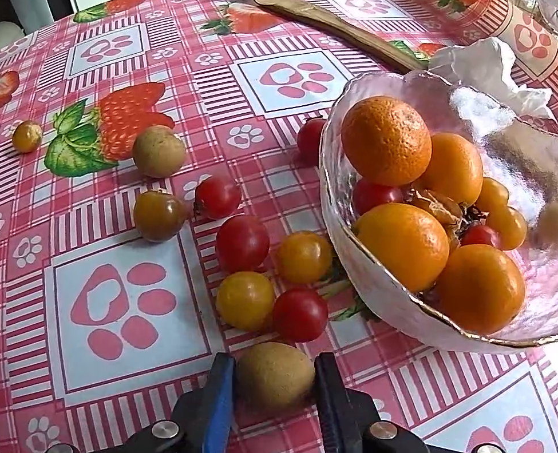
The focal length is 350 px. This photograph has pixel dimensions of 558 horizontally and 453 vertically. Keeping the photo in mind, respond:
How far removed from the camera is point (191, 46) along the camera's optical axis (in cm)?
24.8

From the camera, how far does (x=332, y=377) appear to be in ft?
0.325

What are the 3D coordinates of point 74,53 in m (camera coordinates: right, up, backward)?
(-0.184, 0.166, -0.257)

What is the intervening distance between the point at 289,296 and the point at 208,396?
4.7 cm

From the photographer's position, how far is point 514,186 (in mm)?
155

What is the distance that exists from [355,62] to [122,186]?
0.181 meters

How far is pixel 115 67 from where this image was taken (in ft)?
0.773

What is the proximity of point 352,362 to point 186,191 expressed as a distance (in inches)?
4.26

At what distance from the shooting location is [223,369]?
10.4cm

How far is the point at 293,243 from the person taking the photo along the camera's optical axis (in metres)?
0.131

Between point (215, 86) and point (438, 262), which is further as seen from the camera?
point (215, 86)

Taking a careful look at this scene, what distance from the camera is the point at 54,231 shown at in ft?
0.504

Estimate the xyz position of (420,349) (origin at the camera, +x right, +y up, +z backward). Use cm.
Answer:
(5.8, -4.8, -12.8)

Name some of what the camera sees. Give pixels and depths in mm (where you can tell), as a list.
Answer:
- glass bowl [551, 201]
- oranges [387, 139]: 118 mm

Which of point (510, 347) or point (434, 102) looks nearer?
point (510, 347)

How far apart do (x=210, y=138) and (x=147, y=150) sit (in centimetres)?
4.3

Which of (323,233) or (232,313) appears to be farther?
(323,233)

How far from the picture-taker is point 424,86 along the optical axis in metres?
0.148
